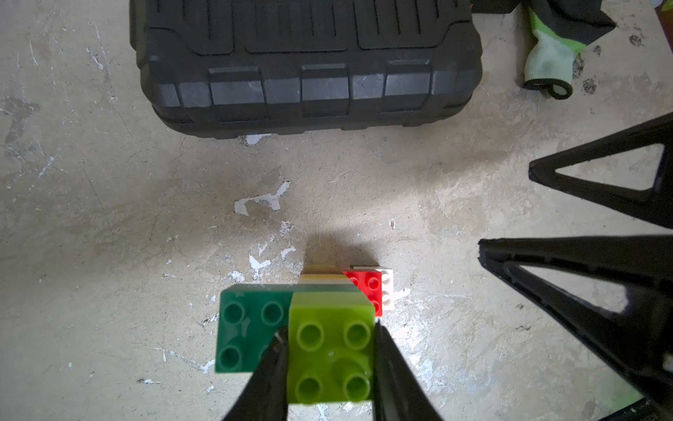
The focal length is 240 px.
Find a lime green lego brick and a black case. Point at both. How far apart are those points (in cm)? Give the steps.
Lime green lego brick: at (330, 339), depth ≈ 8.3 cm
Black case: at (246, 66), depth ≈ 17.2 cm
Difference across the image ≈ 15.2 cm
Depth difference = 17.2 - 8.3 = 8.9 cm
Total distance = sqrt(difference across the image^2 + depth difference^2) = sqrt(15.2^2 + 8.9^2) = 17.6 cm
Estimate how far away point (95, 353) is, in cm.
21.3
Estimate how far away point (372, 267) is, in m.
0.241
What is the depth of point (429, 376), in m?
0.239
